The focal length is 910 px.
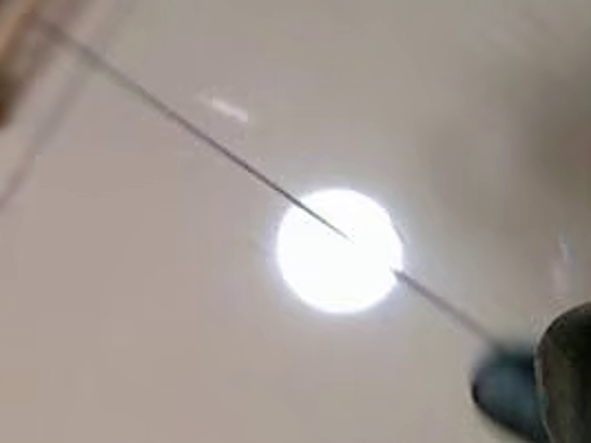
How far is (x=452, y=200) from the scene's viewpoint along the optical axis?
0.69 meters

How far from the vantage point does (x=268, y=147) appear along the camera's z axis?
712 mm

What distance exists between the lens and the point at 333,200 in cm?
70.5

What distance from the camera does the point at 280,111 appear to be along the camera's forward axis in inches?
27.89

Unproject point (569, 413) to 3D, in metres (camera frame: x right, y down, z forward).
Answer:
(0.028, 0.020, 0.097)

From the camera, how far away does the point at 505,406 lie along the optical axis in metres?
0.67

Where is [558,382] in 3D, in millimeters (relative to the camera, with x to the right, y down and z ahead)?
(28, 17, 100)

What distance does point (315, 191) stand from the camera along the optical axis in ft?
2.32

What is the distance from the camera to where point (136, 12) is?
71.6cm

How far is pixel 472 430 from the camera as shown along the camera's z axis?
0.69m

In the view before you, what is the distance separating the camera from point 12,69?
734mm
